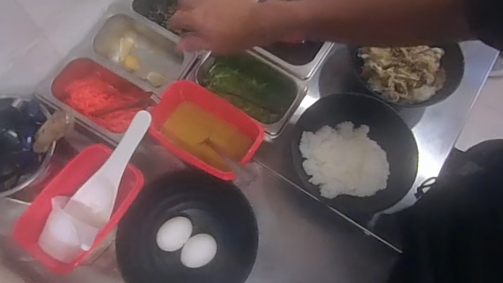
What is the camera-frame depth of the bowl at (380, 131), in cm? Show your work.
Edges: (290, 151), (418, 151)
Actual size across the line of sight ~ 20.1 cm
Apparent size = 418 - 290 = 128 px
Focal length ~ 380 px
Depth = focal length * actual size / apparent size = 380 * 20.1 / 128 = 59.7 cm
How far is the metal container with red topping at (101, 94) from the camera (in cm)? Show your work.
Edges: (43, 79), (124, 131)
Actual size across the line of sight ~ 15.4 cm
Apparent size = sqrt((124 - 43)**2 + (131 - 79)**2) = 96 px
Depth = focal length * actual size / apparent size = 380 * 15.4 / 96 = 61.0 cm
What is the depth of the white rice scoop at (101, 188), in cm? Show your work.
Edges: (146, 110), (48, 255)
Actual size across the line of sight ~ 24.1 cm
Apparent size = sqrt((146 - 48)**2 + (255 - 110)**2) = 175 px
Depth = focal length * actual size / apparent size = 380 * 24.1 / 175 = 52.3 cm
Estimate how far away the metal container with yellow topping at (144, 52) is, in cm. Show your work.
Edges: (103, 23), (183, 77)
Actual size across the line of sight ~ 16.4 cm
Apparent size = sqrt((183 - 103)**2 + (77 - 23)**2) = 97 px
Depth = focal length * actual size / apparent size = 380 * 16.4 / 97 = 64.2 cm
